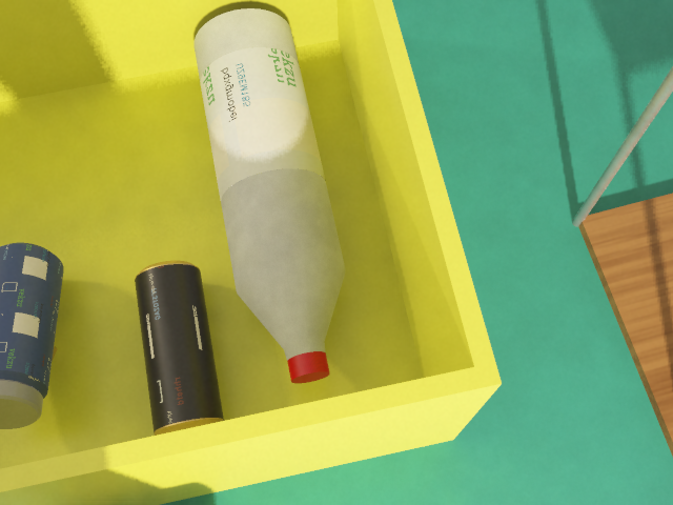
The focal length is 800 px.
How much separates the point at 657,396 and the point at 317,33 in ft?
1.435

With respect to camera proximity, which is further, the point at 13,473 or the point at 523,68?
the point at 523,68

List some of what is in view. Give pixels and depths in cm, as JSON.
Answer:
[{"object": "bottle", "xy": [271, 183], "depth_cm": 61.4}, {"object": "jar", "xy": [12, 338], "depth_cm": 58.4}, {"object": "can", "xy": [177, 347], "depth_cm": 60.5}]

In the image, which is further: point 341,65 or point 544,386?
point 341,65

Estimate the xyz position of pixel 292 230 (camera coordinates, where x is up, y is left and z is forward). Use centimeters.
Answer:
(1.6, 3.3, 60.1)

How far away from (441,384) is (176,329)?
25.7cm

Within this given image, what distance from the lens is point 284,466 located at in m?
0.562

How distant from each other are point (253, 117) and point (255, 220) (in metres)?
0.088

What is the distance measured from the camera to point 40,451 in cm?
63.2

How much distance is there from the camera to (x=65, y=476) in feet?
1.356

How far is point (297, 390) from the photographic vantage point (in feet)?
2.115

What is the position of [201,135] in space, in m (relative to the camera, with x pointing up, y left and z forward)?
(0.107, 0.124, 0.730)

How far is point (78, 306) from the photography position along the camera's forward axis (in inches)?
26.53

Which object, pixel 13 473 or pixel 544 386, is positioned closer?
pixel 13 473

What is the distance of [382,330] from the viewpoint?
661mm

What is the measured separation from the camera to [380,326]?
2.174ft

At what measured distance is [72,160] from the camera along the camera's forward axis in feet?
2.374

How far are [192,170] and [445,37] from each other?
0.900ft
